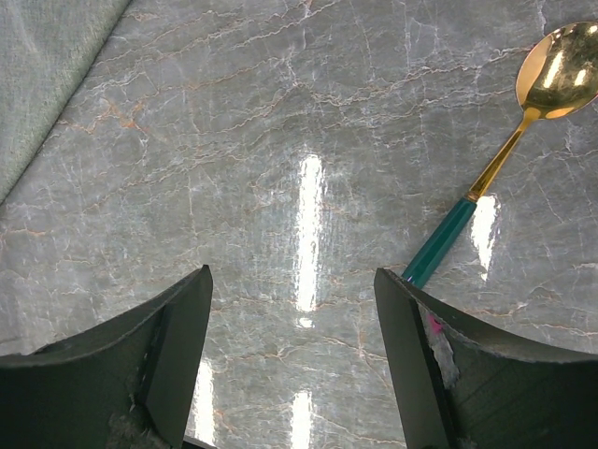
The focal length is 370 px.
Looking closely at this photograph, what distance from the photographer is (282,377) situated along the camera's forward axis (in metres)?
0.302

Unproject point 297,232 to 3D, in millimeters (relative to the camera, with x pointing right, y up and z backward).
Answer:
(0, -5, -272)

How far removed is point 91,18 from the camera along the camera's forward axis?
0.995ft

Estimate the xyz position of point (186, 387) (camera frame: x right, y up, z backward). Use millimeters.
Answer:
(-35, -51, -115)

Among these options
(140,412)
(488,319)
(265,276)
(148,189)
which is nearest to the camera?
(140,412)

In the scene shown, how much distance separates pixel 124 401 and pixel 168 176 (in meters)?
0.255

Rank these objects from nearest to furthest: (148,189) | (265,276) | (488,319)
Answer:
1. (488,319)
2. (265,276)
3. (148,189)

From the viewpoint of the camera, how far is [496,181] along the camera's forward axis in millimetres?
217

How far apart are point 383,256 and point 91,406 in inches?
8.34

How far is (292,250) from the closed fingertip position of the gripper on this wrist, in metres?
0.127

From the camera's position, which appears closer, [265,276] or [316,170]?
[316,170]

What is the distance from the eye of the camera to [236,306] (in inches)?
12.03

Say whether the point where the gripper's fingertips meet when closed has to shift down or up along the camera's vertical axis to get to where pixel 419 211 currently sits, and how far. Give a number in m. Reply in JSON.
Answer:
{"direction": "up", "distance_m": 0.029}

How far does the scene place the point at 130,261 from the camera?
13.46 inches

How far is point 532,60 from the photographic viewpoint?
190mm

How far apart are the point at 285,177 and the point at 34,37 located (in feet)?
0.909

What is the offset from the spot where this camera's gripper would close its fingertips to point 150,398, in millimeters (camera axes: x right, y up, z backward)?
(-33, -20, 63)

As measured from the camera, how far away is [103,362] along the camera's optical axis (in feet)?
0.217

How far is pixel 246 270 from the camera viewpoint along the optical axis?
0.296m

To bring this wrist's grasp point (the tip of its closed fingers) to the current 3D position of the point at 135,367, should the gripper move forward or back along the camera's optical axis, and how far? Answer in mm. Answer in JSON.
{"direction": "back", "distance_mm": 70}

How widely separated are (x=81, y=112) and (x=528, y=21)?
348 millimetres

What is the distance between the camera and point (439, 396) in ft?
0.274

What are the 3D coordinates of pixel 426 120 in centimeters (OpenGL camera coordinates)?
(8.0, 6.5, -22.5)

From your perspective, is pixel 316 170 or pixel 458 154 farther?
pixel 316 170

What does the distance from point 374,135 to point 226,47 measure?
5.00 inches

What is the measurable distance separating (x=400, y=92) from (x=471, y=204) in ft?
0.268

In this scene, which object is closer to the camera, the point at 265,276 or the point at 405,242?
the point at 405,242
